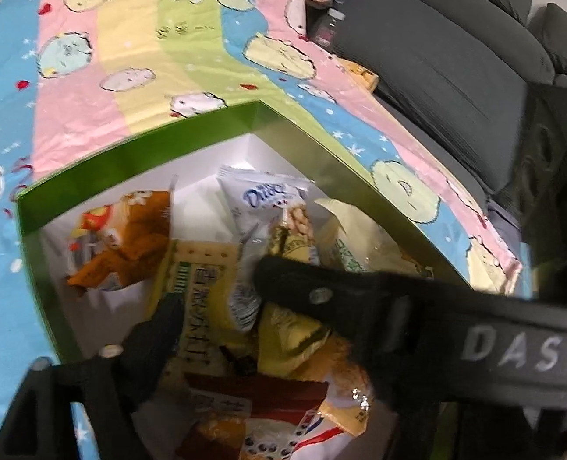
Determine whether the spot at (238,10) or the spot at (433,143) is closer to the camera.
spot at (238,10)

Estimate the camera's range to the spot at (252,97). Use centimeters. Digits only.
33.9

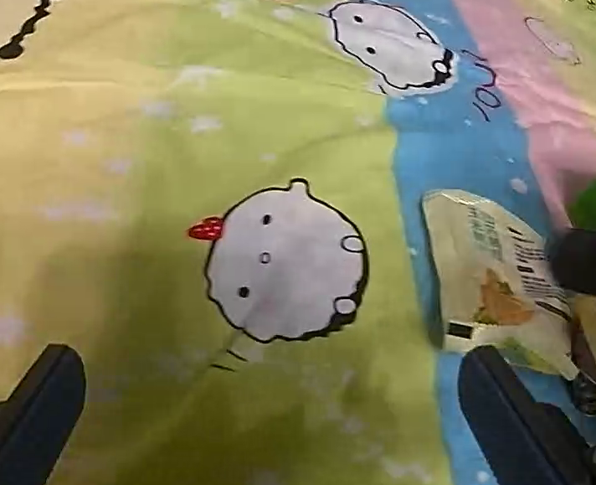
Determine whether the spot at (580,7) or the spot at (227,236) is closer to the camera.
spot at (227,236)

Estimate the camera's range to the spot at (109,465). Use centimeters. Digits only.
13.1

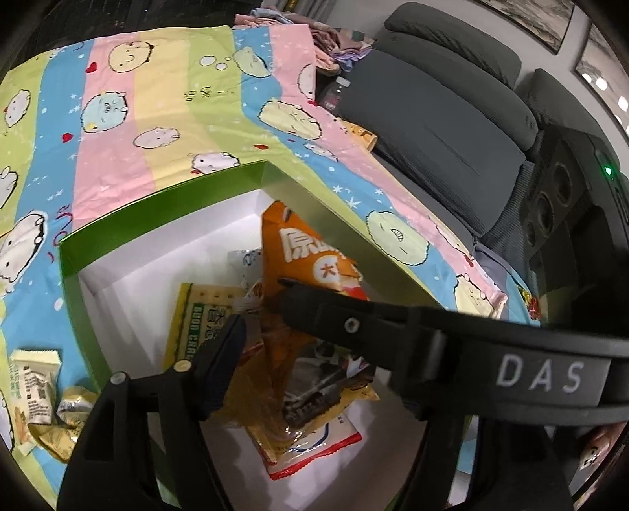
Determine whether the spot at (164,102) or the spot at (334,66) is closer to the camera.
spot at (164,102)

Estimate the camera's range to the spot at (346,226). Use centimeters. Digits only.
18.7

